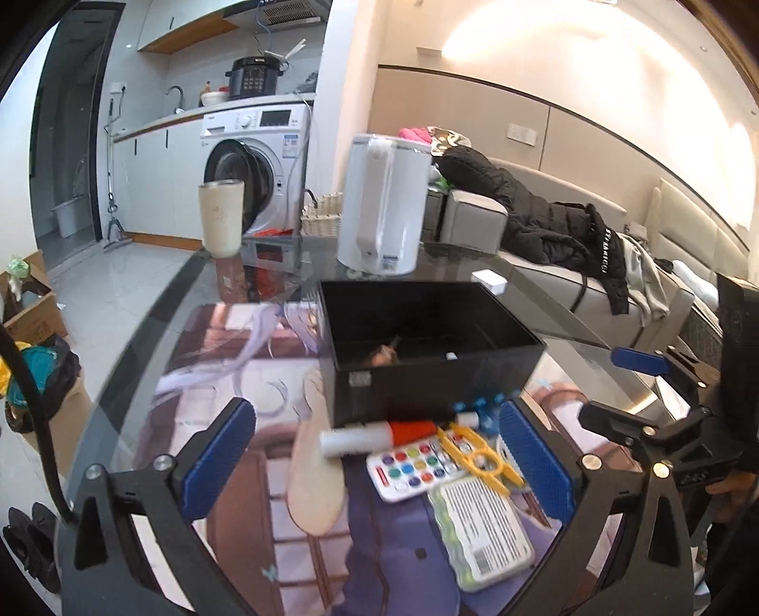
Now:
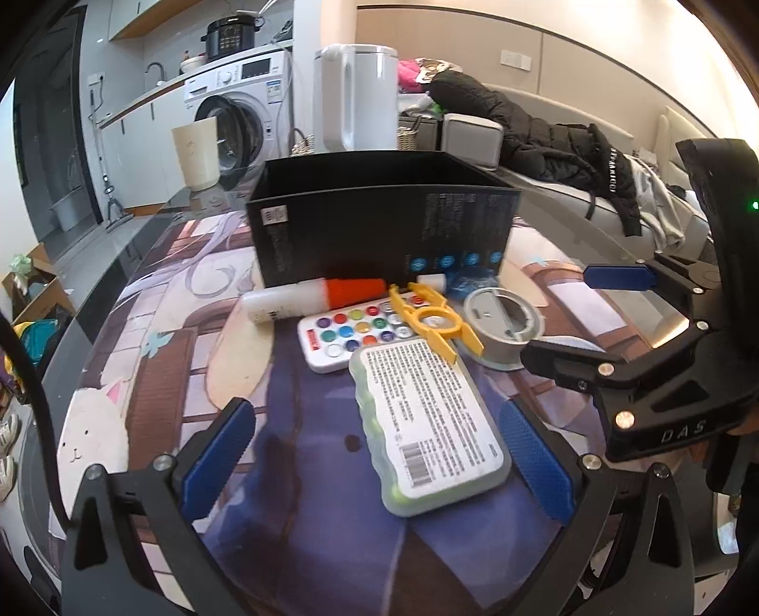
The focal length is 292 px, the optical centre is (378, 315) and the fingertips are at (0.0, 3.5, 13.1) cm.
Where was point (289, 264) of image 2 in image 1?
[362, 412]
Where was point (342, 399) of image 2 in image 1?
[411, 523]
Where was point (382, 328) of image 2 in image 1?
[434, 465]
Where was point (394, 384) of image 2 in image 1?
[465, 511]
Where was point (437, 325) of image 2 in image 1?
[483, 465]
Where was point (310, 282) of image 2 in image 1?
[376, 425]
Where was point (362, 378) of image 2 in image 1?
[442, 508]
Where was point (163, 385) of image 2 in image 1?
[243, 508]
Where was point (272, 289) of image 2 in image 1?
[345, 430]
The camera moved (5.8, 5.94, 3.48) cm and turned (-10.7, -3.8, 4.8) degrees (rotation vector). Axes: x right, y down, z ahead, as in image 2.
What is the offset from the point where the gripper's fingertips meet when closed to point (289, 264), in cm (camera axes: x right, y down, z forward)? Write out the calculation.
Same point in image 1: (362, 412)
Lens distortion: small
With the camera's turn undone = (362, 412) rotated by (10.7, 3.8, -4.8) degrees = (387, 355)
Parallax in x = 387 − 289 = 98 px
Pixels from centre = 387 − 378 = 9 px
Depth = (focal length × move right − pixels from centre × move ahead) ÷ parallax = (292 × 5.8 − 9 × 3.48) ÷ 98 = (1693.6 − 31.32) ÷ 98 = 1662.28 ÷ 98 = 17.0 cm
Right of the camera ≈ -5.4 cm
Down from the camera ≈ -3.1 cm
Offset = (right, down, depth) − fingertips = (-5.4, -3.1, 17.0) − (0.0, 3.5, 13.1) = (-5.4, -6.6, 3.9) cm
Would the fingertips close on that exact spot? no
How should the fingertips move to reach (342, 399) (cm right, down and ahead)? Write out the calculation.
Same point in image 1: (411, 523)
Lens distortion: too large to triangulate
Depth ≈ 13.5 cm
Right of the camera = (x − centre x) × depth ÷ focal length = (342 − 378) × 13.5 ÷ 292 = -1.7 cm
Down from the camera = (y − centre y) × depth ÷ focal length = (399 − 315) × 13.5 ÷ 292 = 3.9 cm
Offset = (right, down, depth) − fingertips = (-1.7, 3.9, 13.5) − (0.0, 3.5, 13.1) = (-1.7, 0.4, 0.4) cm
Would the fingertips close on that exact spot? yes
